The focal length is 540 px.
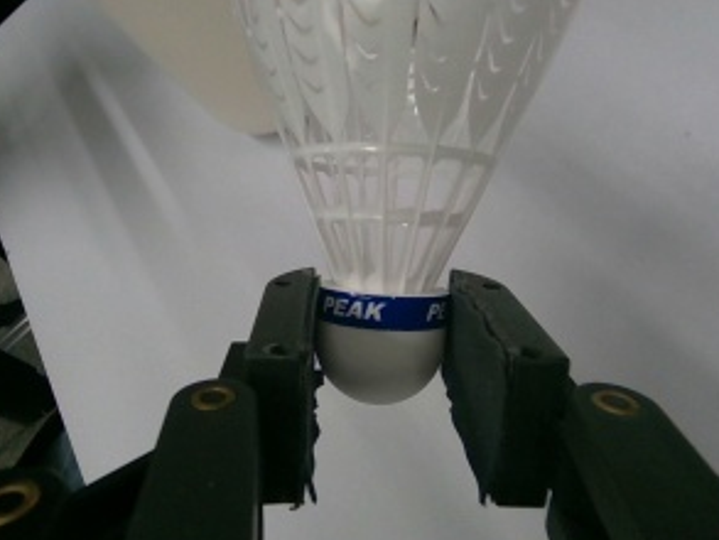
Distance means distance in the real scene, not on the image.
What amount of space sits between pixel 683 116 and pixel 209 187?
0.632 feet

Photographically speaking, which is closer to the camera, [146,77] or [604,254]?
[604,254]

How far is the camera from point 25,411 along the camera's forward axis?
1.606 feet

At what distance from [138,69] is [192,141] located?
0.257ft

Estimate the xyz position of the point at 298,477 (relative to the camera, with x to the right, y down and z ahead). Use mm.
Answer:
(-8, 28, 72)

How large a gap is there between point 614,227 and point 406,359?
0.122 meters

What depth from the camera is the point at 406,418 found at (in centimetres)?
18.1

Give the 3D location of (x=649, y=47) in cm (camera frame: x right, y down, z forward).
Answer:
(10.3, -8.0, 19.7)

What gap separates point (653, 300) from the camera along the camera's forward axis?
167 millimetres

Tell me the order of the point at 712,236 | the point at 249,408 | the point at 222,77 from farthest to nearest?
the point at 222,77 > the point at 712,236 > the point at 249,408

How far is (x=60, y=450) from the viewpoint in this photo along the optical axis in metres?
0.364

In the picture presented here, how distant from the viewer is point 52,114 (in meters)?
0.323

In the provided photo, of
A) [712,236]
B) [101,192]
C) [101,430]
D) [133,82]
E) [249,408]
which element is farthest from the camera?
[133,82]

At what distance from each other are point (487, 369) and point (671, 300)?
0.116 metres

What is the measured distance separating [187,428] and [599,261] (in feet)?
0.500

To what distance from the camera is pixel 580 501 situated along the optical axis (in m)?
0.065

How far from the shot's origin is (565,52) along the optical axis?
0.684 ft

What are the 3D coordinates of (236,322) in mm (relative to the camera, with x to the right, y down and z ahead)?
(-51, 22, 219)

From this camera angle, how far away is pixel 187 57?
0.617ft

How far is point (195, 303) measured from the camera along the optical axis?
23.1 centimetres

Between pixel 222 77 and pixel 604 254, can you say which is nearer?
pixel 604 254

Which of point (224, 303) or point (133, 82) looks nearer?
point (224, 303)

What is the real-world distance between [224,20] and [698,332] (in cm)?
17.8
